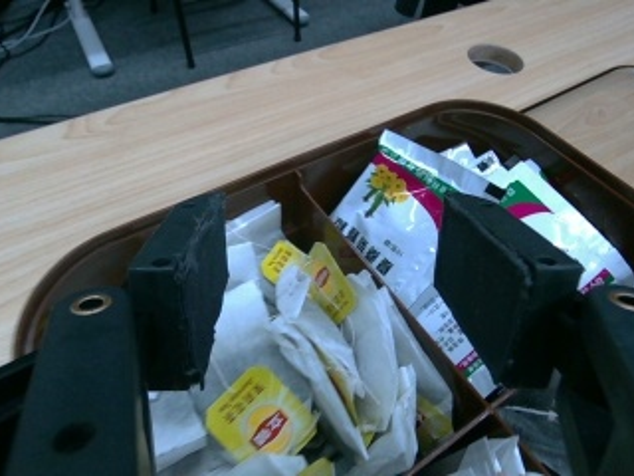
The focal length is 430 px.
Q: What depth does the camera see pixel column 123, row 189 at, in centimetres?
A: 26.2 cm
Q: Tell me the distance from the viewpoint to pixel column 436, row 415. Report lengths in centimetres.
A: 15.8 cm
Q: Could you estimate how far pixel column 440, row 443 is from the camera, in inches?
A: 6.0 in
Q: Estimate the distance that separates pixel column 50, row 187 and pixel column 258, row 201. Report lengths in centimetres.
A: 15.1 cm
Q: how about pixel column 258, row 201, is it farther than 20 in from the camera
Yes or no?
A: no
